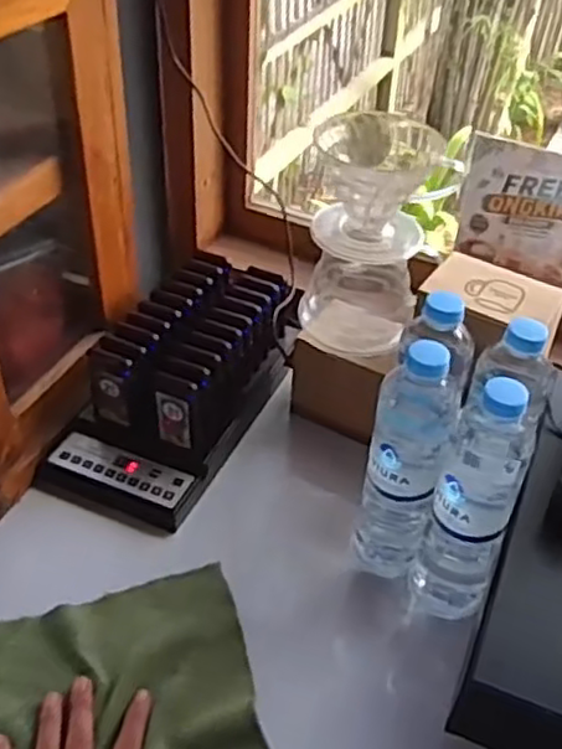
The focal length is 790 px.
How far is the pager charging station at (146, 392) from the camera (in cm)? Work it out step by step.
Edges: (256, 267), (93, 502)
Physical size ≈ 28.9 cm
Size in the image = √((256 - 93)² + (502 - 267)²) = 286 px
Depth = focal length · physical size / size in the image = 790 · 28.9 / 286 = 79.8 cm
